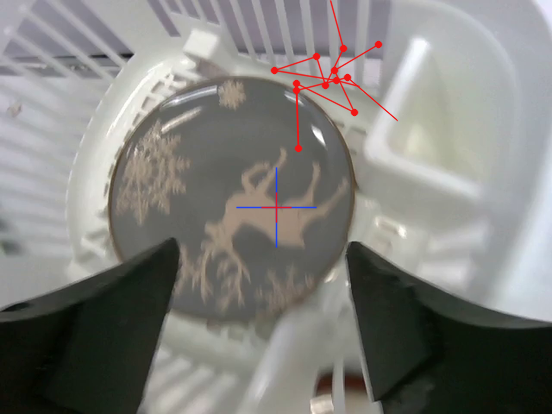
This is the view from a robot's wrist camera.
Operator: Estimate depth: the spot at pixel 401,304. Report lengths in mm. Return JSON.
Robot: {"answer_mm": 88}
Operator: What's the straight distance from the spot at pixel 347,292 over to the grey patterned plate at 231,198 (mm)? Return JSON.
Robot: {"answer_mm": 129}
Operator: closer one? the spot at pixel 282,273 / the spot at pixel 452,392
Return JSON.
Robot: {"answer": "spot at pixel 452,392"}
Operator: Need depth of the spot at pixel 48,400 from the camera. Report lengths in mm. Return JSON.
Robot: {"answer_mm": 69}
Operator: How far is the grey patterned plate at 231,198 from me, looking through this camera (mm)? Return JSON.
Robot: {"answer_mm": 294}
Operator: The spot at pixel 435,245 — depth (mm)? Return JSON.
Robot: {"answer_mm": 274}
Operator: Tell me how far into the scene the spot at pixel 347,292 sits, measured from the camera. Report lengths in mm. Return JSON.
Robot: {"answer_mm": 291}
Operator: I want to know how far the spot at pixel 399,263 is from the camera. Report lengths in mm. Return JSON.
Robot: {"answer_mm": 289}
